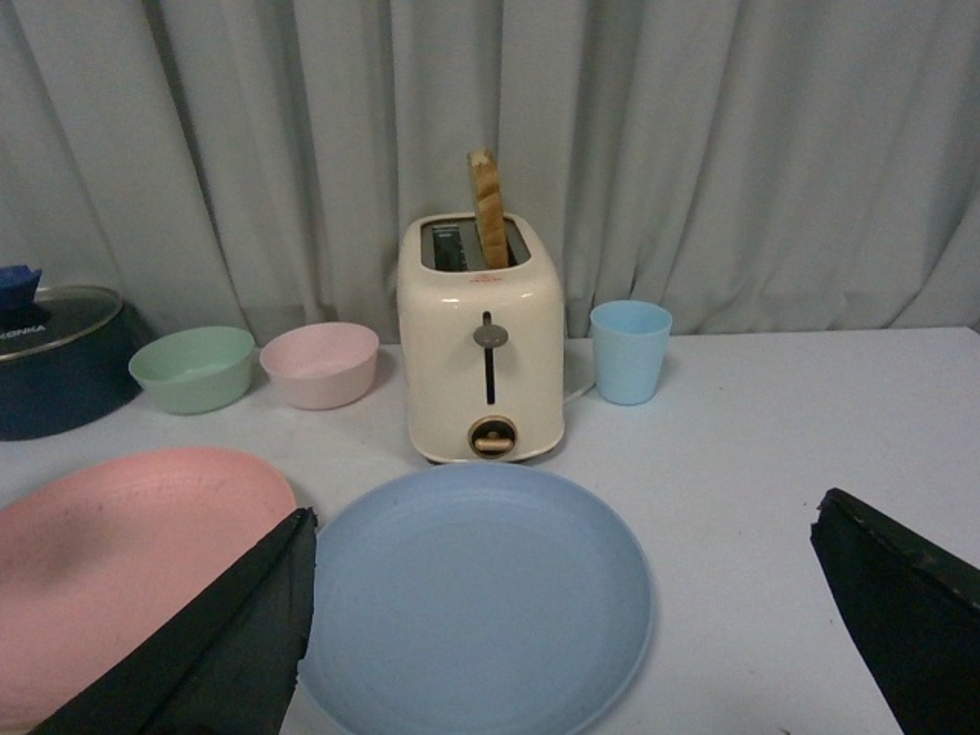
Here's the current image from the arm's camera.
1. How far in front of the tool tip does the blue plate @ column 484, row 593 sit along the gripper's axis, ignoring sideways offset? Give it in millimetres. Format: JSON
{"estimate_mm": 196}
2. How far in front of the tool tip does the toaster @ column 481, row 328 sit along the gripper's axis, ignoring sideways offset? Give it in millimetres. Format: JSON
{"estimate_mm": 314}
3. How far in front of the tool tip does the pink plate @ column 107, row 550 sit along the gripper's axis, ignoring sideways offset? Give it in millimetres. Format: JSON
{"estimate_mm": 235}
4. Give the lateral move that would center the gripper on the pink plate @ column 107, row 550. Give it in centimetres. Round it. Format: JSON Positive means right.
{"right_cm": -28}
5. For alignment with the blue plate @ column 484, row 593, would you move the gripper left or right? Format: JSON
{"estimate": "left"}
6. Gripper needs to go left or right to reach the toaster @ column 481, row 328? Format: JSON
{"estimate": "left"}
